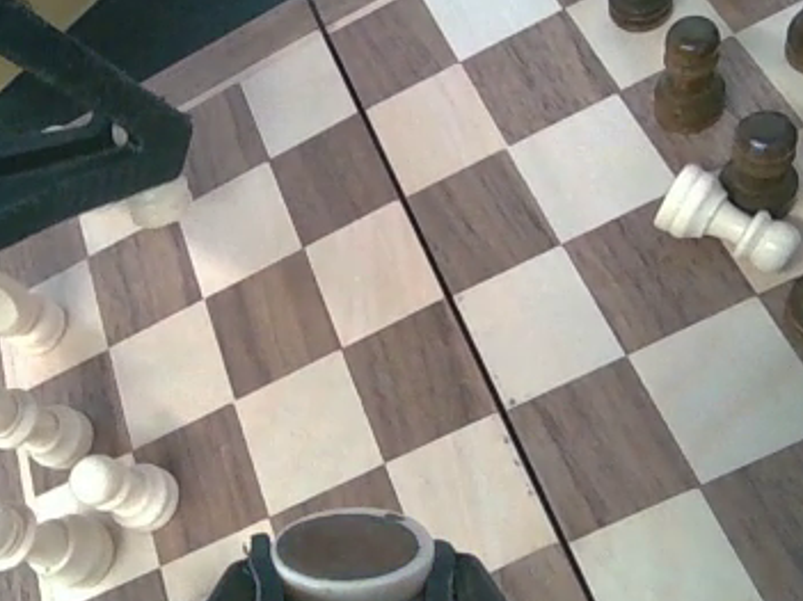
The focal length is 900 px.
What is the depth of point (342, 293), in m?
0.221
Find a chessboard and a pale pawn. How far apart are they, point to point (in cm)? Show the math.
Chessboard: at (417, 305), depth ≈ 21.3 cm
Pale pawn: at (696, 211), depth ≈ 18.5 cm
Offset in the image plane ≈ 5.8 cm
Depth offset = 21.3 - 18.5 = 2.8 cm
Distance = sqrt(offset in the image plane^2 + depth offset^2) = sqrt(5.8^2 + 2.8^2) = 6.4 cm
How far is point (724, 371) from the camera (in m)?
0.183
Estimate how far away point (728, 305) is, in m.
0.188
